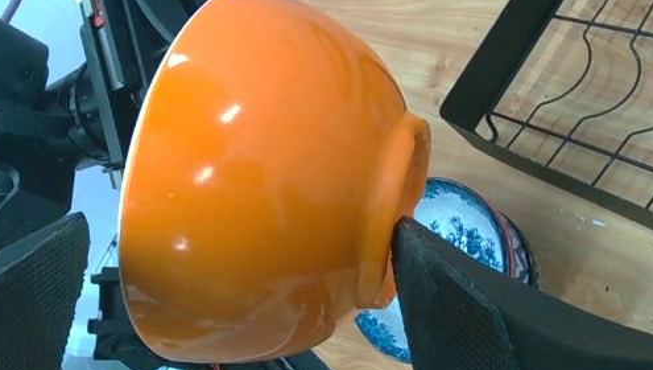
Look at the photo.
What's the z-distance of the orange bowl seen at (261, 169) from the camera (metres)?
approx. 0.128m

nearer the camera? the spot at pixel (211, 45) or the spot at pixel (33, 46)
the spot at pixel (211, 45)

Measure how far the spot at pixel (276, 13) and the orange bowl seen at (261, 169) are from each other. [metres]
approx. 0.045m

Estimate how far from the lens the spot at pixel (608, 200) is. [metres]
approx. 0.380m

